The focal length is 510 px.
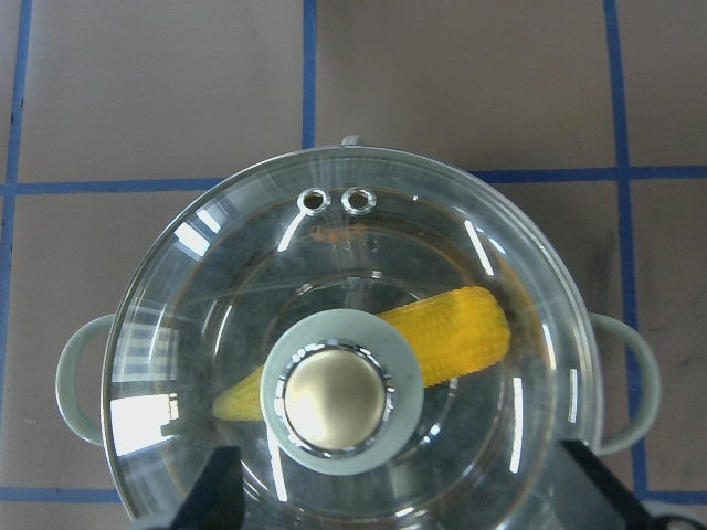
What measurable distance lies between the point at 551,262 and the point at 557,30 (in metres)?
0.246

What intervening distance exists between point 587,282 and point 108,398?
0.323 meters

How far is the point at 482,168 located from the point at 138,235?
0.273 m

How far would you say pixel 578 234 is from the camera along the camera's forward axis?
0.383 metres

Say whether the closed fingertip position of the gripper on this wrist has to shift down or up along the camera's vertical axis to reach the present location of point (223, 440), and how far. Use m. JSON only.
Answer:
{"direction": "down", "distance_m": 0.045}

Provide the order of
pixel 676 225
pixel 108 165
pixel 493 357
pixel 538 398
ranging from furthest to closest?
pixel 108 165, pixel 676 225, pixel 493 357, pixel 538 398

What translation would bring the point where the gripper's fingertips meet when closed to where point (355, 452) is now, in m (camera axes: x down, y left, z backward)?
(0.010, 0.013, -0.027)

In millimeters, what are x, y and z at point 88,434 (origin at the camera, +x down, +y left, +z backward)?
(91, 142, -267)

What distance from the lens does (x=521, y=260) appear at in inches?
10.19

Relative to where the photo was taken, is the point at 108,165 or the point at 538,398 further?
the point at 108,165

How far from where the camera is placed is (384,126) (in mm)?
401

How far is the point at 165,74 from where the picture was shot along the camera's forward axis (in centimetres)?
41.7

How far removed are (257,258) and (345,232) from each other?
5.5 centimetres

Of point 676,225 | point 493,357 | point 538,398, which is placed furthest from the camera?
point 676,225

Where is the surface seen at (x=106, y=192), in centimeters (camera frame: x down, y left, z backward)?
(-5.5, 20.3, -40.8)

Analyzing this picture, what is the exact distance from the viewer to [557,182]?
38.9 centimetres

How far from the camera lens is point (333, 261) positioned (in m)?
0.328

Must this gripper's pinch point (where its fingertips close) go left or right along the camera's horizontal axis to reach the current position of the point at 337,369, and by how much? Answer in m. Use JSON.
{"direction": "left", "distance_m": 0.019}

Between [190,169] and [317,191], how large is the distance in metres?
0.176

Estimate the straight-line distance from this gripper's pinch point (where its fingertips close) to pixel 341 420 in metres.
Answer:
0.031

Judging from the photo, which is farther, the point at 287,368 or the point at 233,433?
the point at 233,433

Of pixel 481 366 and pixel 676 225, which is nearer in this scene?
pixel 481 366

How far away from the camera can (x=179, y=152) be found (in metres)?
0.408

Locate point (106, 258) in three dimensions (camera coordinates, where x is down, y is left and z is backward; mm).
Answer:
(-2, 199, -401)

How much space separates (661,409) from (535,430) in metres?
0.161

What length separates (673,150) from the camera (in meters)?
0.386

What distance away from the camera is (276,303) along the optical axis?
0.332m
